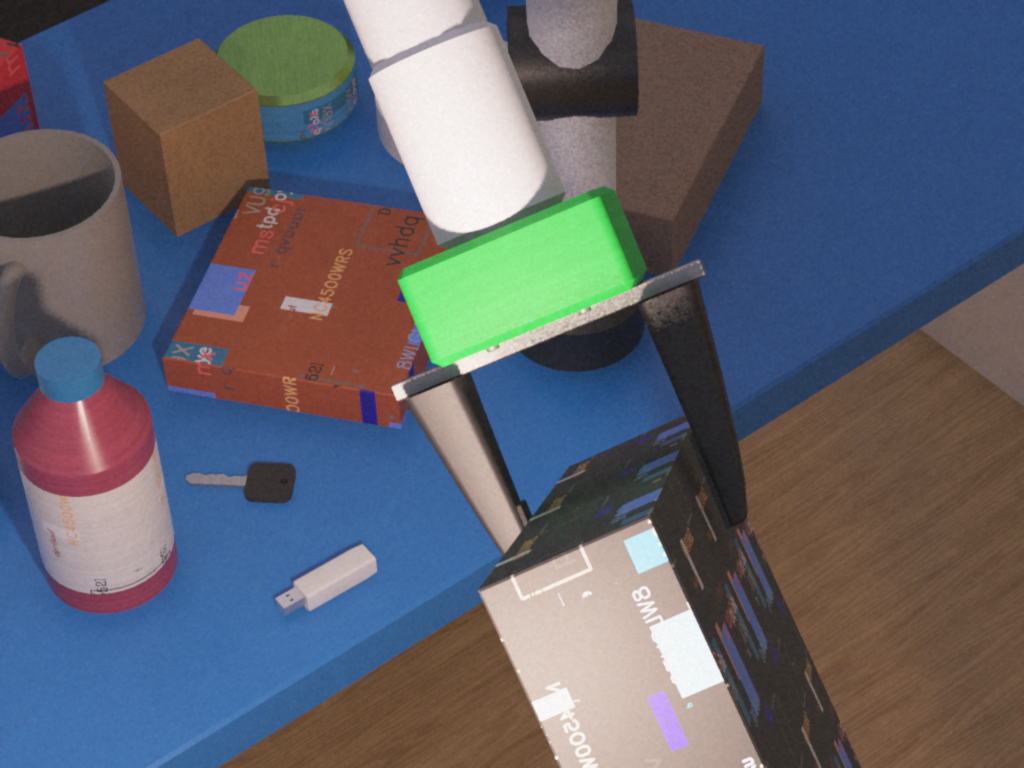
Estimate the camera's range to the plug at (328, 580). (Unit: metres) Answer in a sentence.
=> Relative to the camera, the plug at (328, 580) sits at a depth of 1.22m.
Estimate the camera's range to the can at (295, 74). (Unit: metres) Answer in a sentence.
=> Relative to the camera, the can at (295, 74) sits at a depth of 1.46m.
Estimate the camera's range to the box at (187, 135). (Unit: metres) Answer in a sentence.
=> Relative to the camera, the box at (187, 135) sits at a depth of 1.37m.
Estimate the camera's range to pixel (33, 47). (Unit: metres) Answer in a sentence.
=> Relative to the camera, pixel (33, 47) sits at a depth of 1.54m.
Estimate the camera's range to the bottle at (94, 482). (Unit: metres) Answer in a sentence.
=> Relative to the camera, the bottle at (94, 482) sits at a depth of 1.16m.
Estimate the camera's range to pixel (680, 225). (Unit: metres) Answer in a sentence.
=> Relative to the camera, pixel (680, 225) sits at a depth of 1.37m.
Give me the direct distance from the can at (295, 74) to the box at (187, 135). (Unit: metres) Answer in a sentence.
=> The 3D distance between the can at (295, 74) and the box at (187, 135) comes to 0.11m.
